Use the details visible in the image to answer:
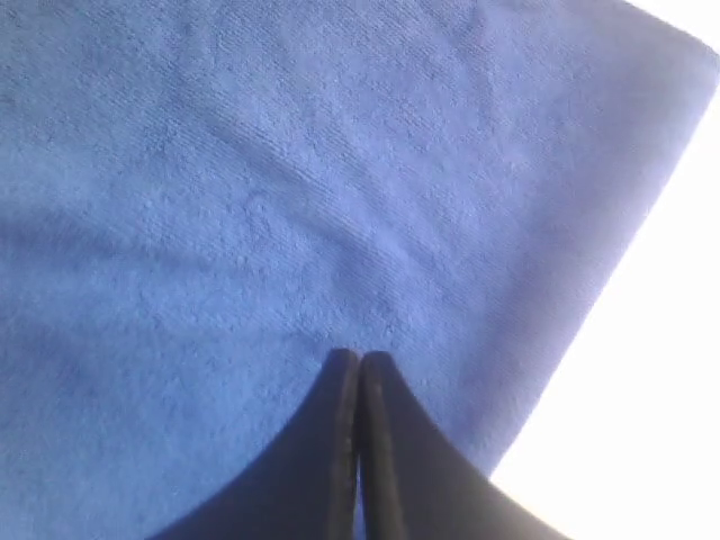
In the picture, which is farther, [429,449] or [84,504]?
[84,504]

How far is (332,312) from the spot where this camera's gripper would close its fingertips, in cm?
4.2

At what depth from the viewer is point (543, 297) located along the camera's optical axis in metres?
0.176

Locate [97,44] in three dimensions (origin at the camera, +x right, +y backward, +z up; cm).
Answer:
(-6.6, -14.2, 5.2)

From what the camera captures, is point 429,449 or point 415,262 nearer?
point 429,449

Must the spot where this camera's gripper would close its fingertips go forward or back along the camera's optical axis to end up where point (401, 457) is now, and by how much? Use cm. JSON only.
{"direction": "back", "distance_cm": 4.3}

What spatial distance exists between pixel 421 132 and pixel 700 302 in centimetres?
12.1

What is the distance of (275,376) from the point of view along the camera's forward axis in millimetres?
156

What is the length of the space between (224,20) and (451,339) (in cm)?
11.0

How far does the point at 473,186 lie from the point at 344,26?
0.059m

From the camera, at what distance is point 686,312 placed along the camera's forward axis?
0.197 m

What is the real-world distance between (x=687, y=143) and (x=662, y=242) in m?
0.034

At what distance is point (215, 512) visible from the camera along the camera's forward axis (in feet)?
0.204

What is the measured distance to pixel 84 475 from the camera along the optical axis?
14.5 cm

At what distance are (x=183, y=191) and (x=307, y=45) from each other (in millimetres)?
53

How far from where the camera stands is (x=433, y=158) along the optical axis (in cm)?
16.5

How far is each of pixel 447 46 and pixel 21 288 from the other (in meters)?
0.133

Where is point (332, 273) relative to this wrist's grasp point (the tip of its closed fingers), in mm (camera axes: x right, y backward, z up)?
(-7, -39, 24)

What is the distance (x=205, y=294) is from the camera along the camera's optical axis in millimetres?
151

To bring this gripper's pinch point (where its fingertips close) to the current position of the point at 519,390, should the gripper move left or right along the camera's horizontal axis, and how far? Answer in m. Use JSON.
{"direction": "right", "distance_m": 0.051}

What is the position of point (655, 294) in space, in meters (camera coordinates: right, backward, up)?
(0.103, -0.194, -0.016)

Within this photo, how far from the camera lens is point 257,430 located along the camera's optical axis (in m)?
0.154

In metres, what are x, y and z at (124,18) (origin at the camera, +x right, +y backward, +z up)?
(-0.060, -0.144, 0.059)

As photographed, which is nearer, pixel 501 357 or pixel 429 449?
pixel 429 449

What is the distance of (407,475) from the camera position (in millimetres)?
72
